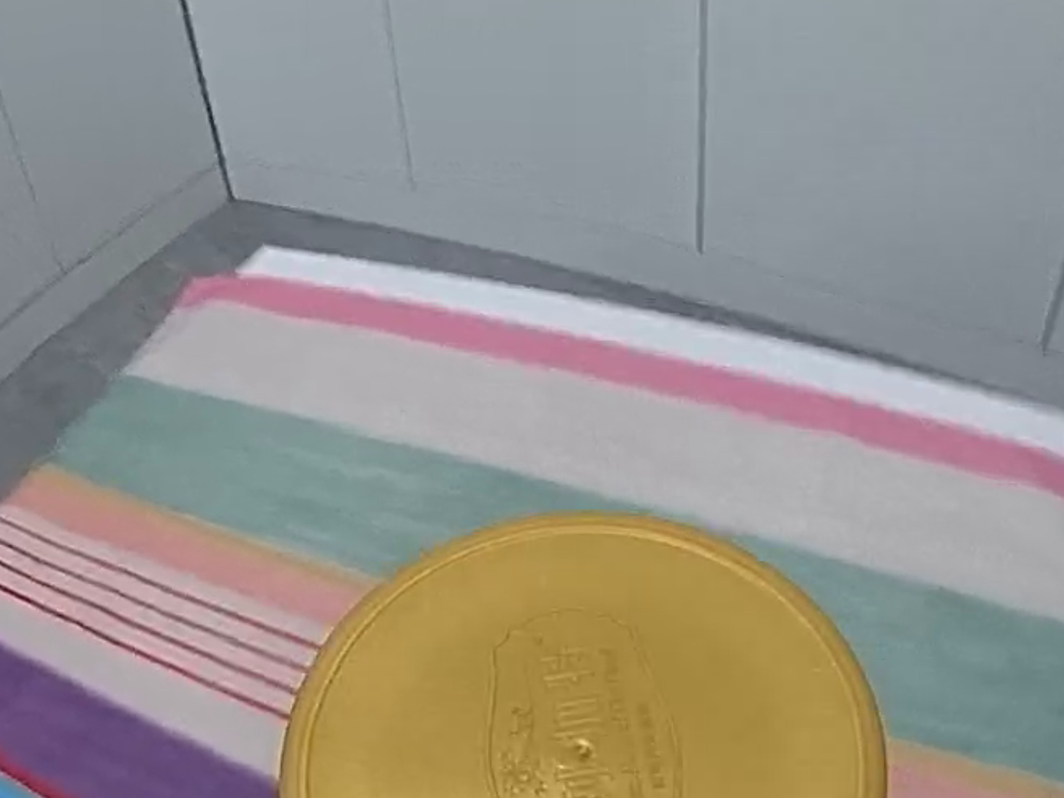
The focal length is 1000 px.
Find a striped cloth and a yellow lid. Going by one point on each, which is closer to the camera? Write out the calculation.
Striped cloth: pixel (67, 727), depth ~ 40.2 cm
Yellow lid: pixel (579, 771), depth ~ 8.7 cm
Compare the depths: 8.7 < 40.2
Closer to the camera: yellow lid
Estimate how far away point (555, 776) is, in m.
0.09
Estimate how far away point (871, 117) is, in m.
1.03
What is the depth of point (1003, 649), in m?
0.41
